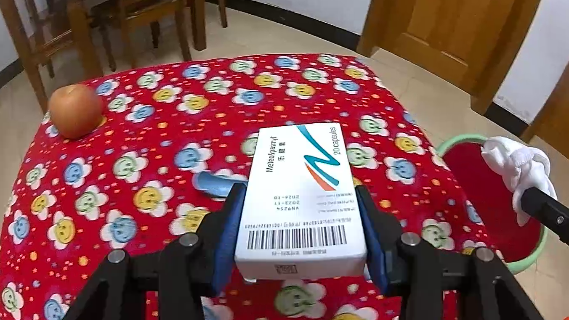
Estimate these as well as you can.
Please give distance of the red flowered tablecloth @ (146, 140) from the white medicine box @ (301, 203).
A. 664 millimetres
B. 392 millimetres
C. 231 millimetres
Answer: C
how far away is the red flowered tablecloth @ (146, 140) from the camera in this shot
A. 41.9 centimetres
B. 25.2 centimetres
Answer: B
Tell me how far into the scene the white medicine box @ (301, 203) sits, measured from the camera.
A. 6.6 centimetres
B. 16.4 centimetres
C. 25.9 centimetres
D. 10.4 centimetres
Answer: D
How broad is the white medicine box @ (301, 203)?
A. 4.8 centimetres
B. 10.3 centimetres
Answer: A
